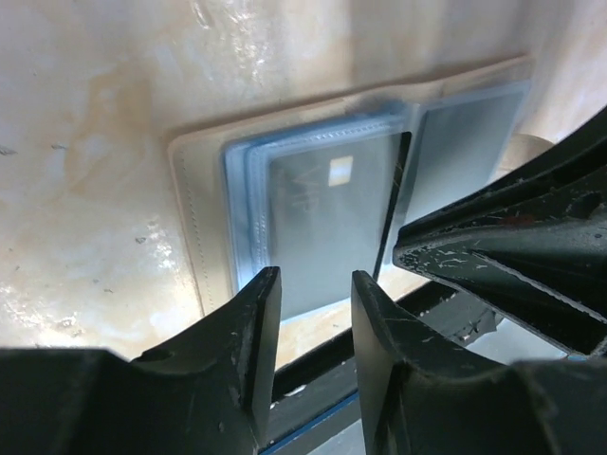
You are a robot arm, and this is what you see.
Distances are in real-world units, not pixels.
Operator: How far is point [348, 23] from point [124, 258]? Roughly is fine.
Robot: 4 inches
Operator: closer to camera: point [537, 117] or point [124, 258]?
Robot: point [124, 258]
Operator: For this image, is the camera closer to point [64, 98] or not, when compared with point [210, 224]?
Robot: yes
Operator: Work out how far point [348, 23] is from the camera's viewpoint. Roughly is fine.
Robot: 5 inches
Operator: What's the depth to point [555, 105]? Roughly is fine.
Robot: 8 inches
